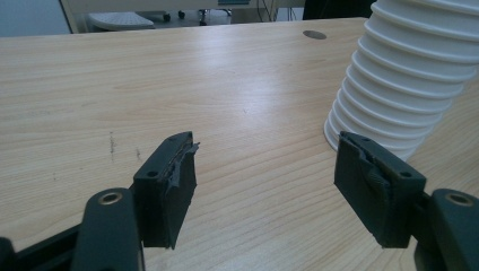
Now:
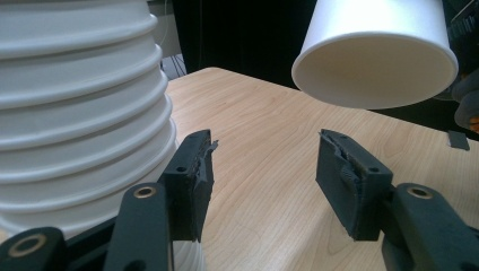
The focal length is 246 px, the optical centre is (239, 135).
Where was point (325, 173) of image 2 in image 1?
on the gripper
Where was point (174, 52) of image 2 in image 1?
[292, 4]
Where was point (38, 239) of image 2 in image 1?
on the gripper
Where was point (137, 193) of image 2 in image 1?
on the gripper
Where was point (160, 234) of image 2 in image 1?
on the gripper
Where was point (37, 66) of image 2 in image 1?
out of view
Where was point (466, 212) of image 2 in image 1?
out of view
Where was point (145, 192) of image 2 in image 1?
on the gripper
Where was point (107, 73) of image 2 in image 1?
out of view
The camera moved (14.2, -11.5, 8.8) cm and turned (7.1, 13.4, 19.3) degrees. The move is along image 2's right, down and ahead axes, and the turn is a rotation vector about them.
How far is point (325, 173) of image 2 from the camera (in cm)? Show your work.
In image 1: it moves with the camera, so can't triangulate
Estimated depth ≈ 9.9 cm
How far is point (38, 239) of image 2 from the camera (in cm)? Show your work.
In image 1: it moves with the camera, so can't triangulate
Estimated depth ≈ 5.2 cm
